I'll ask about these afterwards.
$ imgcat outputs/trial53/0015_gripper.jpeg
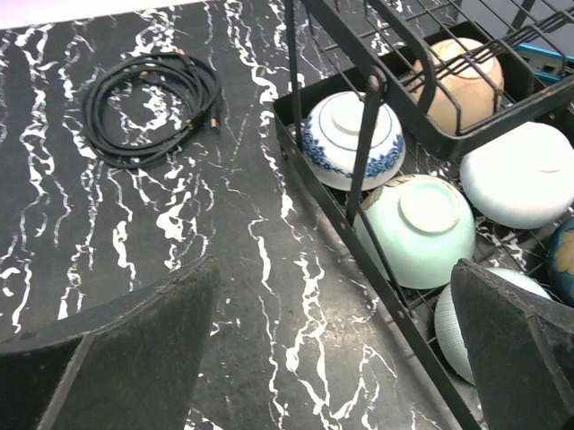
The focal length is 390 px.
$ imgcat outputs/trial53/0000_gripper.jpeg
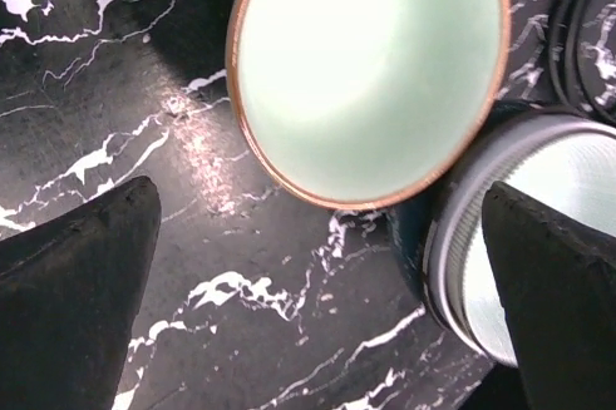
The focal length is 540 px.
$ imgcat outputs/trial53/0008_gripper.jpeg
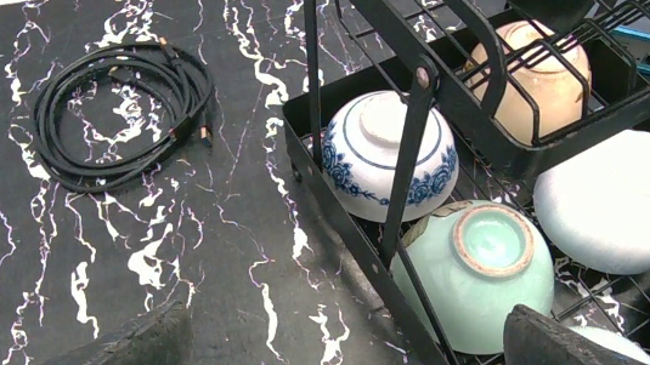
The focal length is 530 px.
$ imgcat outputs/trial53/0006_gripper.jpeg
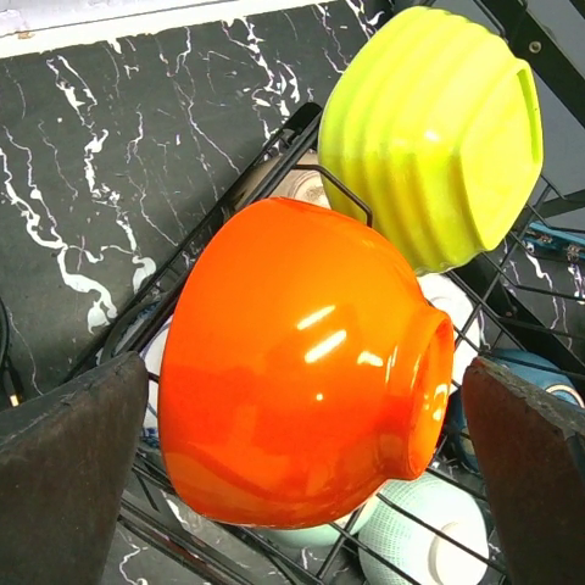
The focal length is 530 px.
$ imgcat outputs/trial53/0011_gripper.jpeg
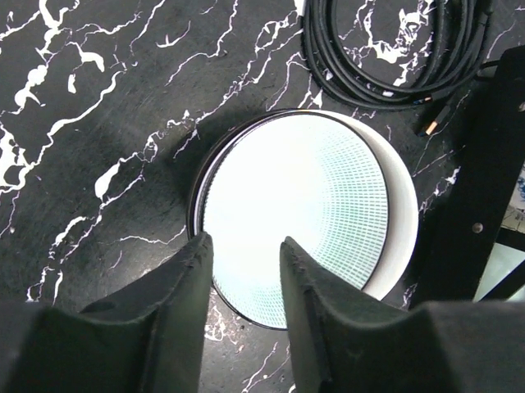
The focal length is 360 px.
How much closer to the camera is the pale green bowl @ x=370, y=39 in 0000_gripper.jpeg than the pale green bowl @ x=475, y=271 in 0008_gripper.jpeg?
96 millimeters
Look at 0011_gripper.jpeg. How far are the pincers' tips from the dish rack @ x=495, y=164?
about 224 millimeters
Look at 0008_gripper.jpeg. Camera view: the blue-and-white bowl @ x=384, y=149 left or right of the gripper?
right
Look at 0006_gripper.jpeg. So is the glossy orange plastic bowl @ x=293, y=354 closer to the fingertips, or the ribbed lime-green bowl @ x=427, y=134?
the glossy orange plastic bowl
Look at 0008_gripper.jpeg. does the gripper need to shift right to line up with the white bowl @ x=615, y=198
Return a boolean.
true
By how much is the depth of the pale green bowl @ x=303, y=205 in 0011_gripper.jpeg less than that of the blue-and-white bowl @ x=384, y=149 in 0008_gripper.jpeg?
194 millimeters
